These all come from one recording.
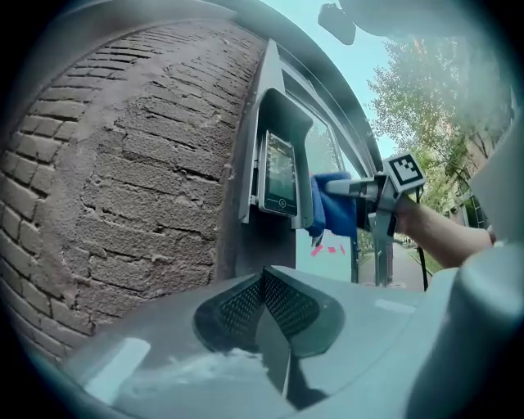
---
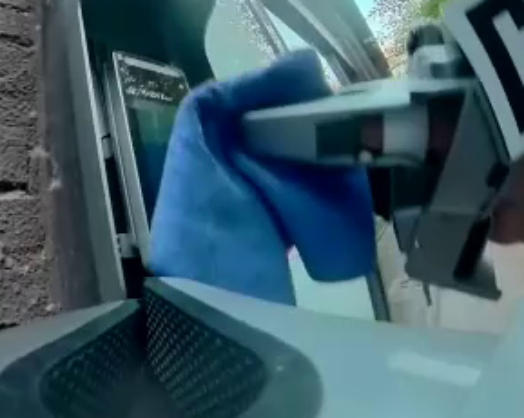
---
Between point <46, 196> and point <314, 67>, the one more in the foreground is point <314, 67>.
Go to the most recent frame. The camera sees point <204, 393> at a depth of 85 mm.
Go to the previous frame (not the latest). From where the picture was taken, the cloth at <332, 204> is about 224 mm away.
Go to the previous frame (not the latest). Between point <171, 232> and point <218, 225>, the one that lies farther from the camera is point <218, 225>.
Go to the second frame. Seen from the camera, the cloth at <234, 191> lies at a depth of 155 mm.
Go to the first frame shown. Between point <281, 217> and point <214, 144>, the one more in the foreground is point <281, 217>.
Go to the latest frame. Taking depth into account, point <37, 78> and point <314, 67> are 298 mm apart.
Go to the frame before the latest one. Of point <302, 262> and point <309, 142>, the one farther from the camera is point <309, 142>.
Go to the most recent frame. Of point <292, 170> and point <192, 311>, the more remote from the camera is point <292, 170>.
